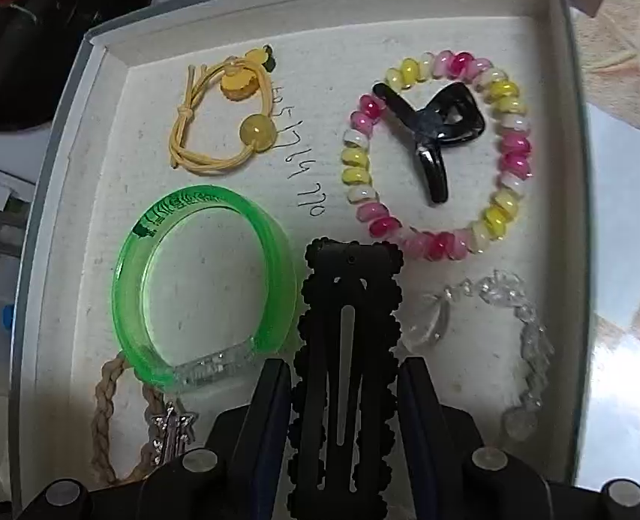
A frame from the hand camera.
> Of pixel [638, 187] and pixel [203, 109], which is a longer way from the camera?
pixel [203, 109]
> Of pixel [216, 184] and pixel [313, 424], which is a longer way from the camera?
pixel [216, 184]
> Of pixel [311, 450] and pixel [226, 324], which is a longer way from the camera?
pixel [226, 324]
